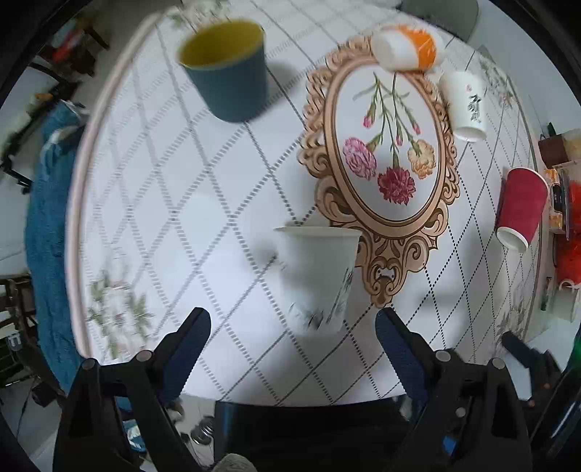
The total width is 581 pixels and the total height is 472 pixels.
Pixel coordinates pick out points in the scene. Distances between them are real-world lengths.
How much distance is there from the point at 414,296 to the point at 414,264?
39 mm

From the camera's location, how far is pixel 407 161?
0.23m

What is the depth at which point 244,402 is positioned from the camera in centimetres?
23.3

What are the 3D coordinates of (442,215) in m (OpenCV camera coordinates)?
(0.189, -0.039, 0.233)

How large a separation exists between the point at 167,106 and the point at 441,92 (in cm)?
39.4

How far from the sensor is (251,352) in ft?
0.75

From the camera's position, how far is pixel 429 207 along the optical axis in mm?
231

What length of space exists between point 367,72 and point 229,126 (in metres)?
0.20

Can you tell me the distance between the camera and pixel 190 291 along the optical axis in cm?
22.3

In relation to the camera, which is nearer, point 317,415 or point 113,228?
point 113,228

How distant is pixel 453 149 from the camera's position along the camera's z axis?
229 mm

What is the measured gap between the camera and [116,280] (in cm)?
21.7

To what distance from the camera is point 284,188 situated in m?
0.22

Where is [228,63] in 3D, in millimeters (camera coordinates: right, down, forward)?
(-47, -136, 118)

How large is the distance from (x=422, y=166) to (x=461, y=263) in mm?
140

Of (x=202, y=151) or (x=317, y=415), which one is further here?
(x=317, y=415)

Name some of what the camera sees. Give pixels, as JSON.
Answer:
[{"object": "orange-and-white cup", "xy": [405, 49]}]
